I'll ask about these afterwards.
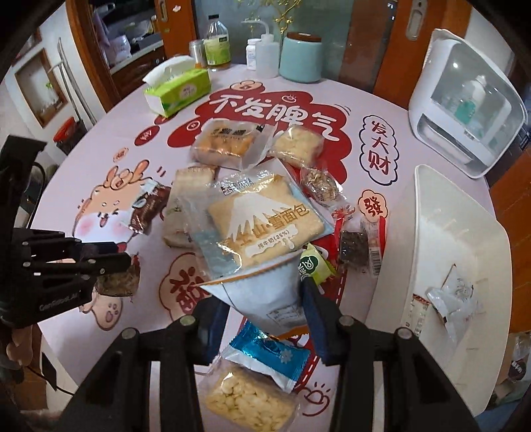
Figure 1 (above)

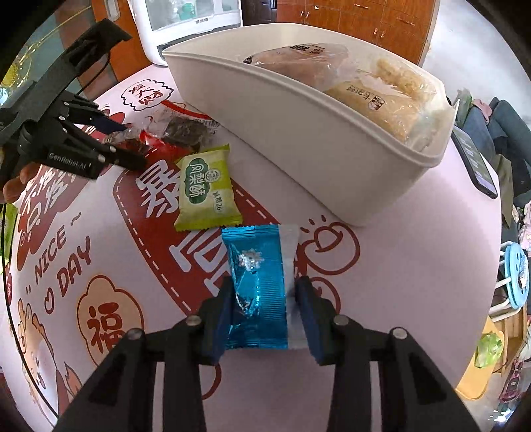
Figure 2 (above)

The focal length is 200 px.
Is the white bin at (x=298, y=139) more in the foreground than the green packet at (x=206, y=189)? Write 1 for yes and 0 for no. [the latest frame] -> 1
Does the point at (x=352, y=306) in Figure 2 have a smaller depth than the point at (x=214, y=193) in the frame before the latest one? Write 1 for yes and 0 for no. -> 1
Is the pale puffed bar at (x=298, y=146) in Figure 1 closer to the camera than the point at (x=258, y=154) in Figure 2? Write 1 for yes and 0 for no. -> 0
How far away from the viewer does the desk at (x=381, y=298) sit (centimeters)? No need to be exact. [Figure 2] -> 12 cm
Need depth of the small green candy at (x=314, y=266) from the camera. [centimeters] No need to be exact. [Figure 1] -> 21 cm
